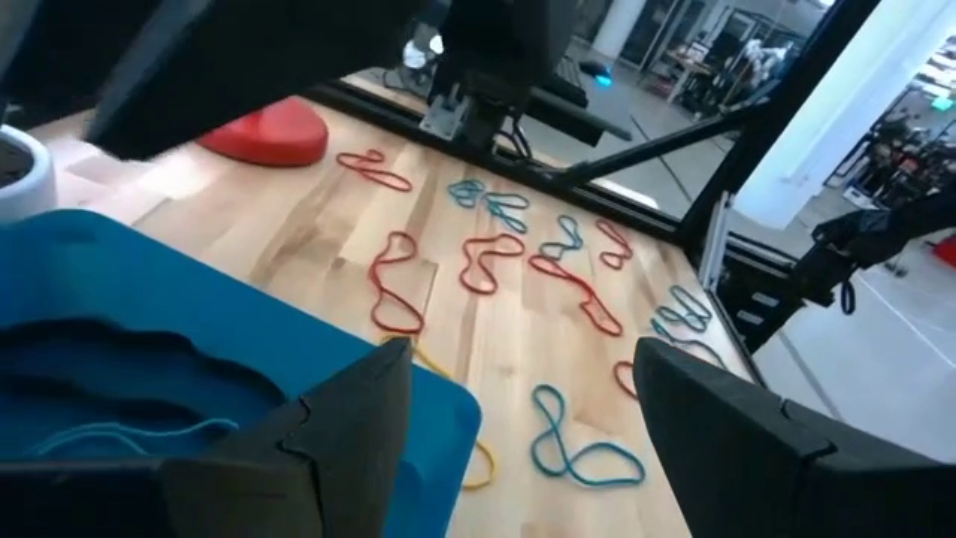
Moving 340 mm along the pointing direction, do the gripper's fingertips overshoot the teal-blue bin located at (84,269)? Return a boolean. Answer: True
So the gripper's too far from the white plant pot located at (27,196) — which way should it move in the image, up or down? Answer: up
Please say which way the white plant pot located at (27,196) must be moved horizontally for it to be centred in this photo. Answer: right
